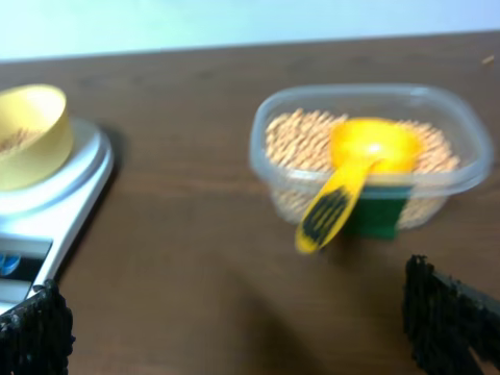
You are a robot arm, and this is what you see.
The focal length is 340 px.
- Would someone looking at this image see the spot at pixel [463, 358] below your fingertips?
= yes
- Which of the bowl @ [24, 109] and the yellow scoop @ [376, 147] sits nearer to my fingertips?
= yellow scoop
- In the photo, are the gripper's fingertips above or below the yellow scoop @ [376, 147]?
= below
